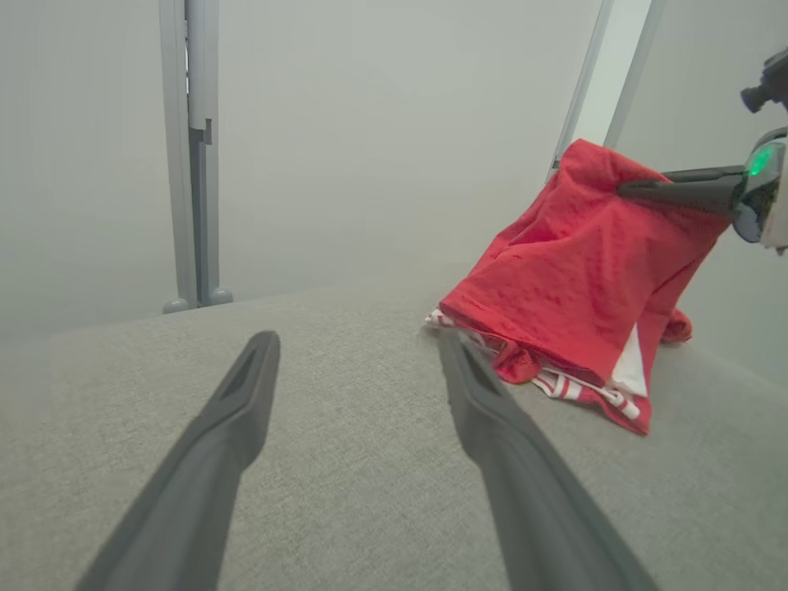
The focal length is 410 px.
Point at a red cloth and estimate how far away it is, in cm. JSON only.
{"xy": [583, 272], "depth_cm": 32.6}
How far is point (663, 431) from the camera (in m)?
0.280
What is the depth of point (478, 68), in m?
0.813
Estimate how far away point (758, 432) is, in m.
0.306
